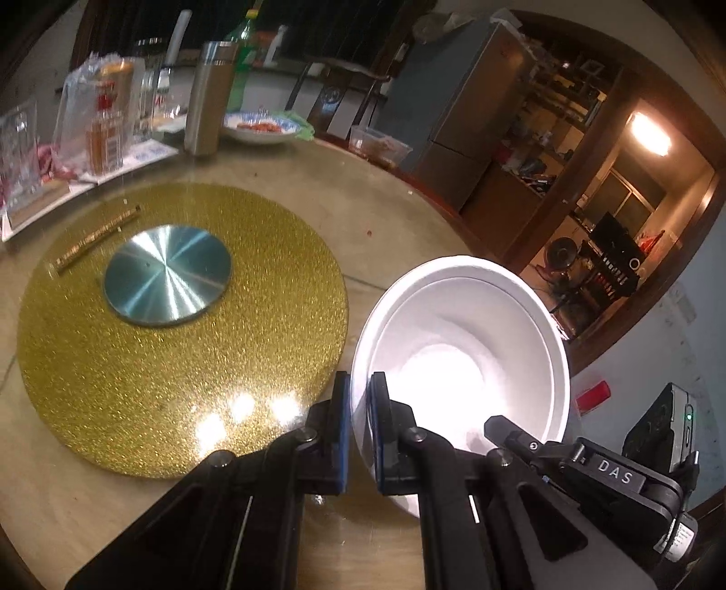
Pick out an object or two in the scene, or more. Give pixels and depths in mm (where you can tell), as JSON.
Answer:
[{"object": "white round bowl", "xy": [458, 362], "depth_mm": 175}, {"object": "clear glass container", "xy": [18, 149]}, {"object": "table", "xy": [281, 154], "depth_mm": 461}]

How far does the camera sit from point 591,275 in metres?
2.257

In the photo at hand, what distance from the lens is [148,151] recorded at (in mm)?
299

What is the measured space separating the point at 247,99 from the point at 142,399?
1.548 meters

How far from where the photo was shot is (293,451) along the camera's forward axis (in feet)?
0.239

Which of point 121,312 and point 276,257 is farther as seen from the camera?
point 276,257

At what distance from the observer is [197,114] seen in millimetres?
288

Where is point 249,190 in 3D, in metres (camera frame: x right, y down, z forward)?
(-0.154, -0.162, 0.344)

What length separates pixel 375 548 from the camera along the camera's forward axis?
136mm

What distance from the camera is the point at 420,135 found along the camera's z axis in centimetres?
121.7

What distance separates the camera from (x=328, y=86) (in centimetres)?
100.4

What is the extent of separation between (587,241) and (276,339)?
3.566 metres

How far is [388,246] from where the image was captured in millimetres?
377

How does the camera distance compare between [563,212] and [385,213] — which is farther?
[563,212]

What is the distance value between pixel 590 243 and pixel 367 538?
3564 mm

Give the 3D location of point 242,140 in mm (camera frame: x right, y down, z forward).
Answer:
(-212, -300, 407)

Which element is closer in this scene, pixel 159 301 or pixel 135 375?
pixel 135 375

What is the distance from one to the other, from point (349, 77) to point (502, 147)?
1.159 meters
